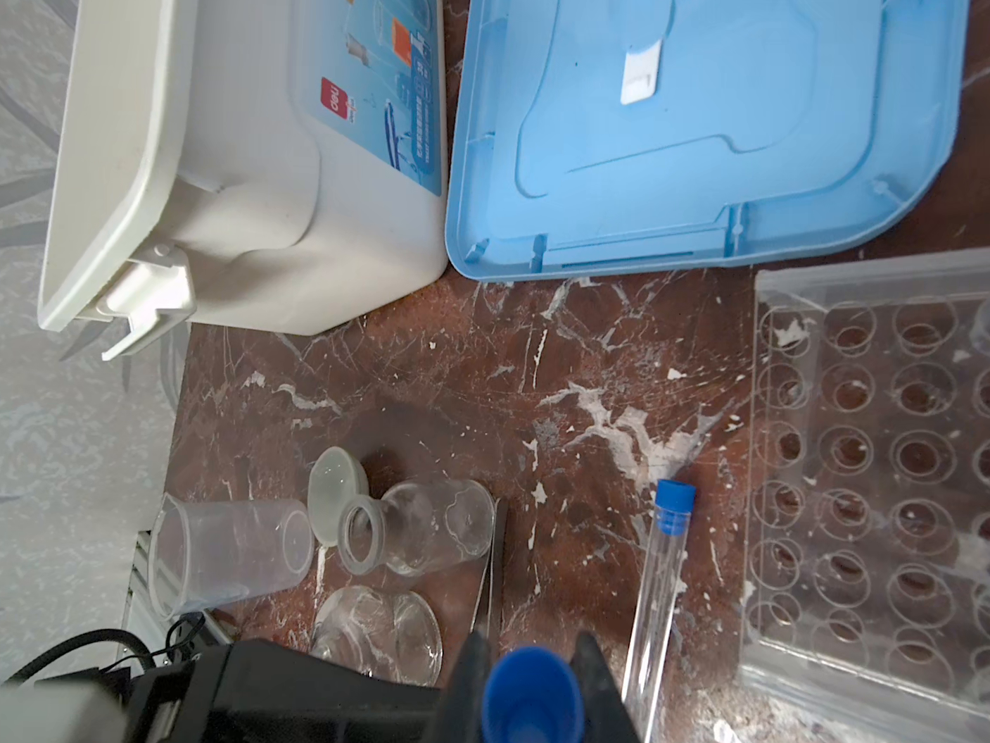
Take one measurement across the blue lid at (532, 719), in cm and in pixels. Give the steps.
Physical size ≈ 1.5 cm
Endpoints: (482, 719), (583, 719)
Apparent size = 583 - 482 = 101 px
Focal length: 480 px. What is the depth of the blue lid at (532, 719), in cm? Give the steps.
Distance = focal length · physical size / apparent size = 480 · 1.5 / 101 = 7.1 cm
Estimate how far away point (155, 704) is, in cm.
13.9
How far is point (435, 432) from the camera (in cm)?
31.8
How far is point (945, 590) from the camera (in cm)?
15.4
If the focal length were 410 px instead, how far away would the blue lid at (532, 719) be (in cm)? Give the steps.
Distance = focal length · physical size / apparent size = 410 · 1.5 / 101 = 6.1 cm
